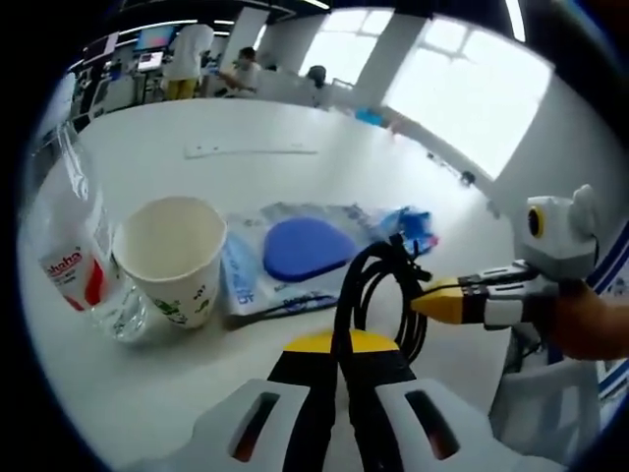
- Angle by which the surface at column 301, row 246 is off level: 4 deg
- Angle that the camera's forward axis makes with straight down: 49 deg
